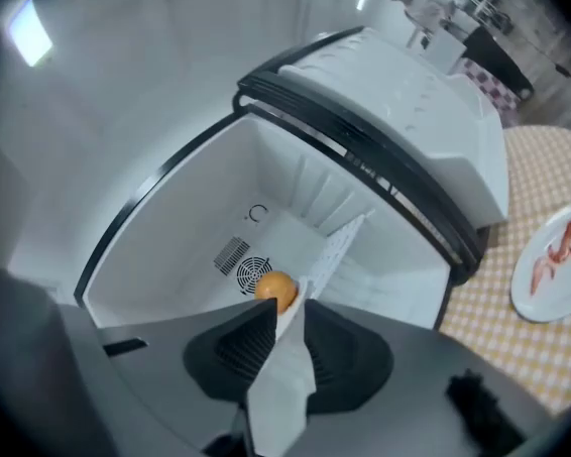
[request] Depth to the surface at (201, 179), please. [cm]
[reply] 20.2 cm.
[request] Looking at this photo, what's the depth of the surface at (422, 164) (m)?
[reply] Around 0.136 m.
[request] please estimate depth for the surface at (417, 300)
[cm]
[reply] It's 19.4 cm away.
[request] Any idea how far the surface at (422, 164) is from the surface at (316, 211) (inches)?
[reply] Best guess: 7.8 in.
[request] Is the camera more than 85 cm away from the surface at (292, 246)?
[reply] no
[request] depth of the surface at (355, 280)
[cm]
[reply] 35.0 cm from the camera.
